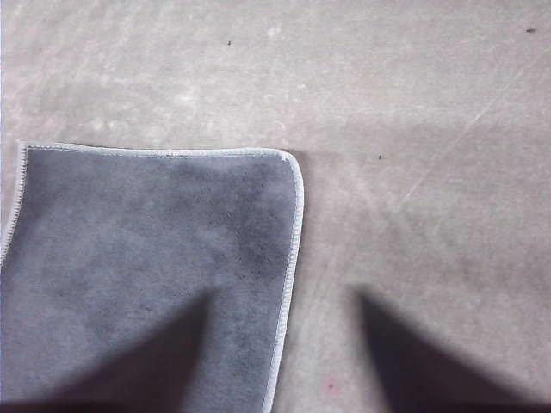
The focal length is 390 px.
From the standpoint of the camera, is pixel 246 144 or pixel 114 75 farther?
pixel 114 75

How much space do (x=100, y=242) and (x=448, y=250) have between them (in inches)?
9.76

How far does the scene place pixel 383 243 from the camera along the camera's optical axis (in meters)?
0.240

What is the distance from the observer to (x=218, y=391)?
9.35 inches

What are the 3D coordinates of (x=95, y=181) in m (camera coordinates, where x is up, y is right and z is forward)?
(0.019, -0.156, 0.325)

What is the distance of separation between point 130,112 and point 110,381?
0.309m

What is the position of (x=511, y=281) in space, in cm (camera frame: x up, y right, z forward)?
(-4.2, 12.4, 21.3)

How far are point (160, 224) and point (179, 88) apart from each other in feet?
0.401

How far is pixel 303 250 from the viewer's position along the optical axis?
25.3 centimetres

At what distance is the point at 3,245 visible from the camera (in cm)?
32.9

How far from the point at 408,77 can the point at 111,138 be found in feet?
0.808

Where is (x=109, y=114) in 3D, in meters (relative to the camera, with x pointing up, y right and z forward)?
(0.081, -0.154, 0.348)

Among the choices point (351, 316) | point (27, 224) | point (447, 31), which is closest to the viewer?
point (351, 316)

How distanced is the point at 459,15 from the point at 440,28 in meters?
0.017

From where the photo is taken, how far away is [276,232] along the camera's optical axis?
0.861ft

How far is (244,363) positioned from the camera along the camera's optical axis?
0.239 meters

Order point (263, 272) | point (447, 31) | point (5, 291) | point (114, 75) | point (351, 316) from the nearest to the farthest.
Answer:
point (351, 316), point (263, 272), point (447, 31), point (5, 291), point (114, 75)

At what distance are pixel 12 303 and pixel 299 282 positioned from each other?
227mm

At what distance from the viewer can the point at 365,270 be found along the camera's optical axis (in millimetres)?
237

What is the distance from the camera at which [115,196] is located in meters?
0.313

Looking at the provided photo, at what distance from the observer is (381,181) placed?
0.832 feet

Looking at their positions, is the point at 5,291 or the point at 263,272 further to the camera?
the point at 5,291

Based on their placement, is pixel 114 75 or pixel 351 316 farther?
pixel 114 75
